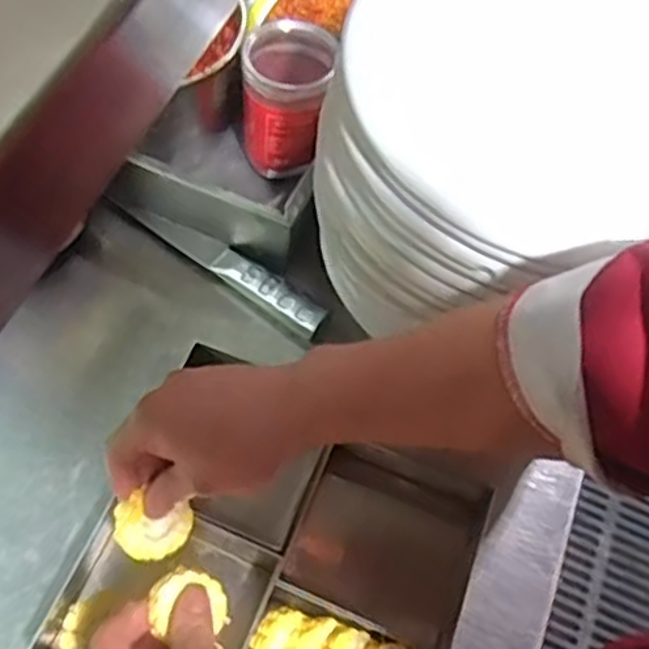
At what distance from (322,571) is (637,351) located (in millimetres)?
483

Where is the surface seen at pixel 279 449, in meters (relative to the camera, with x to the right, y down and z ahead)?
(-0.025, 0.068, 0.462)

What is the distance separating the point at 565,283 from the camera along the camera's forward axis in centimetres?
41.4

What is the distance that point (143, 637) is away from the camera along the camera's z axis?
487 millimetres

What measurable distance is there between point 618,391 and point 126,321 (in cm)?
42.8

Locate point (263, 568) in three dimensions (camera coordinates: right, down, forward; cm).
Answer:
(-4.4, 17.6, 61.2)

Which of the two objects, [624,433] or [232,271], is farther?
[232,271]

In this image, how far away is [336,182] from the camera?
1.874 feet

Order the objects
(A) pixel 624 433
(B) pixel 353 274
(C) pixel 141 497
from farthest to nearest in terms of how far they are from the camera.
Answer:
(B) pixel 353 274, (C) pixel 141 497, (A) pixel 624 433

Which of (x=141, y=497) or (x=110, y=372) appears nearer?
(x=141, y=497)

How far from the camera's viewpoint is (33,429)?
634mm

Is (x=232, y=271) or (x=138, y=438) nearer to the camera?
(x=138, y=438)

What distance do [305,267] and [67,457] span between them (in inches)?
9.54

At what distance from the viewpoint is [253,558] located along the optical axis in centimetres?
61.2

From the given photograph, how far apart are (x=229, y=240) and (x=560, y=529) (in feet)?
1.177

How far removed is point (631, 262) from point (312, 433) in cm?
18.8

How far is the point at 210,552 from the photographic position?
23.90 inches

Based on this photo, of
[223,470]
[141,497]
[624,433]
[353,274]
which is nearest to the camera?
[624,433]

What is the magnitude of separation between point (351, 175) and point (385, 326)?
0.454ft

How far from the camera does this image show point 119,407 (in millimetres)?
660

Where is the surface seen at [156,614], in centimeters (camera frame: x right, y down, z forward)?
(-9.7, 16.7, 49.0)

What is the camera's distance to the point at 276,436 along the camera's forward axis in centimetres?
46.1

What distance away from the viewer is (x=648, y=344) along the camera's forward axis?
0.392 m
